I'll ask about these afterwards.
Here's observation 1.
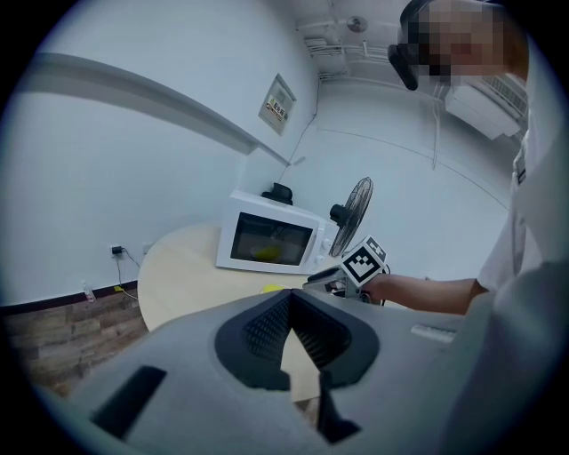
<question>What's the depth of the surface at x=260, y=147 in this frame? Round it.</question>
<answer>It's 133 centimetres away.</answer>
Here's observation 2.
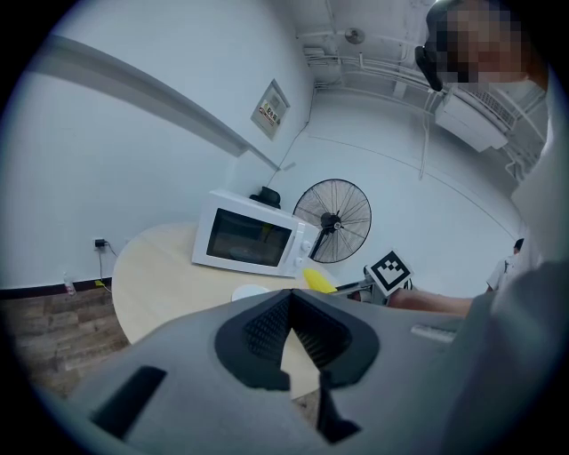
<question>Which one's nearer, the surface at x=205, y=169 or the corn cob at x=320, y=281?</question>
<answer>The corn cob at x=320, y=281, I think.</answer>
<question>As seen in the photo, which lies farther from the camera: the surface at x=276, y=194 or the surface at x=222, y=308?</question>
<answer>It's the surface at x=276, y=194.</answer>
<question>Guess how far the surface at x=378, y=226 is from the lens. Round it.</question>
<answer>The depth is 145 centimetres.</answer>
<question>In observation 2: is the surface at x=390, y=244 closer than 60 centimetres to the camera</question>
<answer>no</answer>
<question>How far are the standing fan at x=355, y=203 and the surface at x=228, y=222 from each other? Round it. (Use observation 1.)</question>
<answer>approx 111 centimetres</answer>
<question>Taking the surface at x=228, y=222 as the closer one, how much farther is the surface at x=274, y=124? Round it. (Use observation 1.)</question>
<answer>by 86 centimetres</answer>
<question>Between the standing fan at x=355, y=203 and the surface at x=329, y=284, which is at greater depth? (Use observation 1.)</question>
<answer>I think the standing fan at x=355, y=203.</answer>
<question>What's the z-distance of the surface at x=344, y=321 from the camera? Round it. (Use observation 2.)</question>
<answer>About 6 centimetres from the camera.</answer>
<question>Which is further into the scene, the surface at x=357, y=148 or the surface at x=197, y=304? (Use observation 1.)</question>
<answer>The surface at x=357, y=148, it's more distant.</answer>
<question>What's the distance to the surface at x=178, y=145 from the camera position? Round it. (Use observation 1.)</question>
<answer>It's roughly 73 centimetres from the lens.</answer>
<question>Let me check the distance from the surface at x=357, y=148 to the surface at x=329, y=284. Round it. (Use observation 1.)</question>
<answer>184 centimetres</answer>
